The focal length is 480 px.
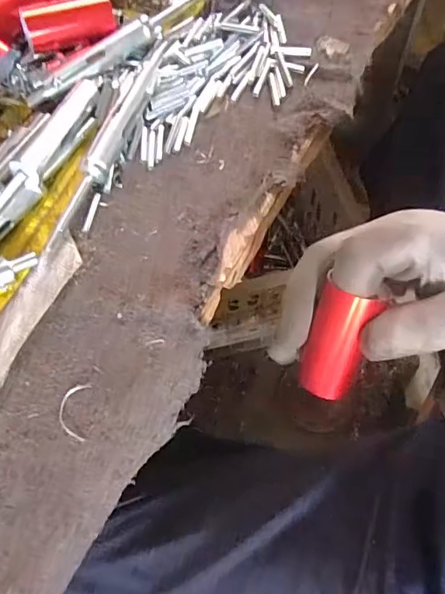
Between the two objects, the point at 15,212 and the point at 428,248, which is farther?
the point at 15,212

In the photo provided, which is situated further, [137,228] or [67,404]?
[137,228]

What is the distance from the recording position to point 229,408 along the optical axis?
81.2cm

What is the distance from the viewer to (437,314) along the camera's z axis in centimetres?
21.8

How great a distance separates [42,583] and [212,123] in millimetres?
285

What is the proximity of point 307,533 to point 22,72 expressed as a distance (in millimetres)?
394

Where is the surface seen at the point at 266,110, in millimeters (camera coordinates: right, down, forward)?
(30, -127, 322)

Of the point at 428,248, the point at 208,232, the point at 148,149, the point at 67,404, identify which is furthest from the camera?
the point at 148,149

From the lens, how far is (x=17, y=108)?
345 mm

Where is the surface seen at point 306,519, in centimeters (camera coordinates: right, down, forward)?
(6.1, 16.3, 35.6)

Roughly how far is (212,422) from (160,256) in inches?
22.60

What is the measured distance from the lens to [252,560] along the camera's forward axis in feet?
1.10

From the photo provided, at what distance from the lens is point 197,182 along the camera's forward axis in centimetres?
30.5

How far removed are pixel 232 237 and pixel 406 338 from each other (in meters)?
0.12

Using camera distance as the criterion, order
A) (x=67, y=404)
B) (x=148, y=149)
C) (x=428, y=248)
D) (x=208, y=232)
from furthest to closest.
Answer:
(x=148, y=149), (x=208, y=232), (x=67, y=404), (x=428, y=248)

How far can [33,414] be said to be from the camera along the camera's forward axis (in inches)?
10.02

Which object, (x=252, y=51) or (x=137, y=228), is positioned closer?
(x=137, y=228)

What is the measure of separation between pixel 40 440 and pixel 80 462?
0.03 m

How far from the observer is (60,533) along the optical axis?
9.18 inches

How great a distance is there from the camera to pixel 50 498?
0.24 metres

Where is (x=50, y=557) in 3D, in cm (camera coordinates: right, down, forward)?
(-8.4, 12.6, 23.1)

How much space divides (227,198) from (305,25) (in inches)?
6.27

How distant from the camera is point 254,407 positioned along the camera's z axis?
81.1cm
